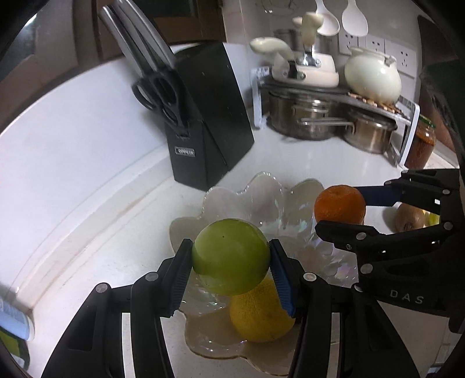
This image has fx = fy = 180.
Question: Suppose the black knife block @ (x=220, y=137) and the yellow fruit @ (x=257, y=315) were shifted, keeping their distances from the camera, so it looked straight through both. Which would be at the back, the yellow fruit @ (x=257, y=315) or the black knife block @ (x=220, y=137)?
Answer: the black knife block

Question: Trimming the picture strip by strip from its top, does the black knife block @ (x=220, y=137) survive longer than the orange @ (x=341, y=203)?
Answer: no

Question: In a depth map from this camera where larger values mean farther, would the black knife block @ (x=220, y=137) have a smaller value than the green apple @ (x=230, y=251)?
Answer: no

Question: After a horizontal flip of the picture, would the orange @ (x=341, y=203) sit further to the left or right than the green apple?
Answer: left

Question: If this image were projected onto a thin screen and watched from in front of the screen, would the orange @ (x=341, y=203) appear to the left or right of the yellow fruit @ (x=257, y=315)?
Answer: right

